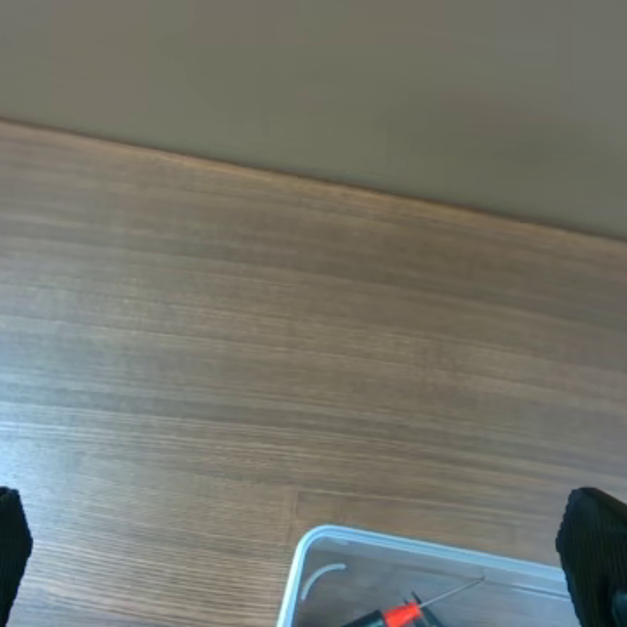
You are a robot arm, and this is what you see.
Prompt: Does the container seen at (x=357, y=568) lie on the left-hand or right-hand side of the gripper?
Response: right

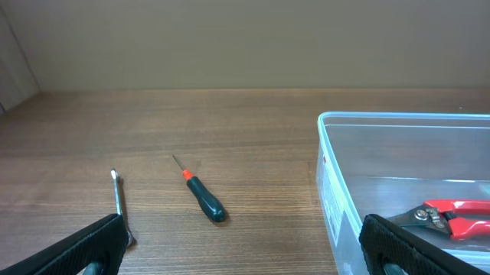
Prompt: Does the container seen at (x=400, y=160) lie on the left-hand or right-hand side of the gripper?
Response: right

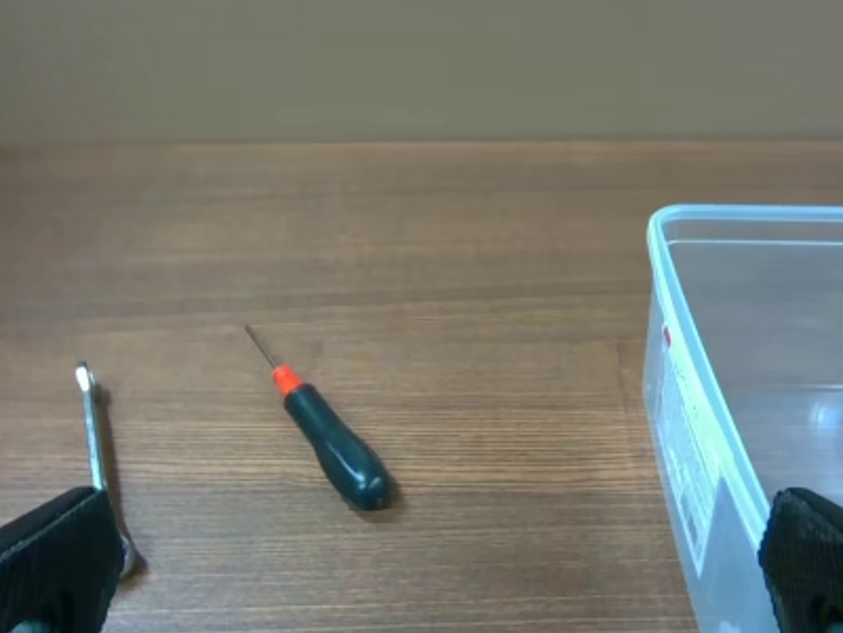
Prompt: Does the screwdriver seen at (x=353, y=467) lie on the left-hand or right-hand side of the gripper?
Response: left

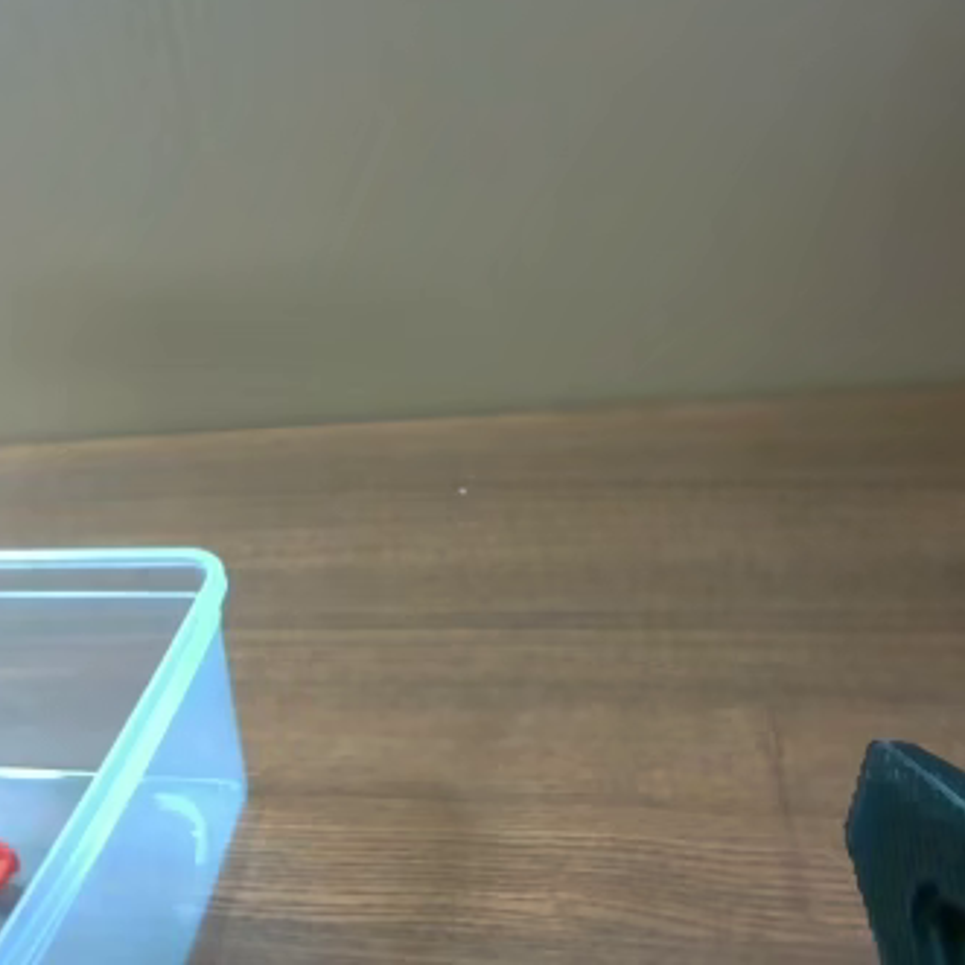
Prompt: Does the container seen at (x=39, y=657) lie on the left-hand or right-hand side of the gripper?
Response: left

